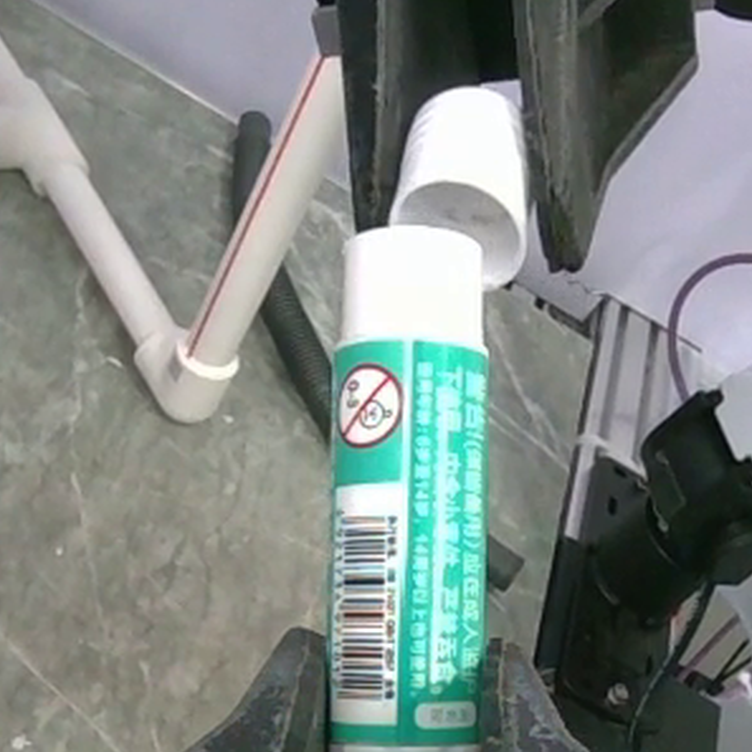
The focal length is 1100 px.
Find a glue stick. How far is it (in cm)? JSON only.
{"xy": [403, 626], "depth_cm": 12.5}
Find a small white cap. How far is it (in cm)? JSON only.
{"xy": [411, 277], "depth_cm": 12.9}
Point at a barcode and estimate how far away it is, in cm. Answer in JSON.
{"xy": [368, 535], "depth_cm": 12.7}
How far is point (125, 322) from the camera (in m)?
0.592
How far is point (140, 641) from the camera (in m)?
0.509
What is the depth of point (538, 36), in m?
0.151
